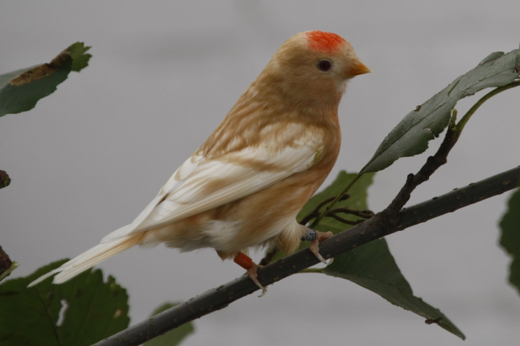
Q: How long would the bird at (249, 165) be if I held it up to a ruler?
a) 20.1 centimetres
b) 12.4 centimetres
A: b)
Q: What's the depth to the bird at (249, 165)?
a) 13.9 centimetres
b) 25.9 centimetres
A: b)
Q: Would you mind estimating how wide the bird at (249, 165) is?
a) 27.1 centimetres
b) 15.6 centimetres
c) 9.0 centimetres
d) 5.2 centimetres
A: d)
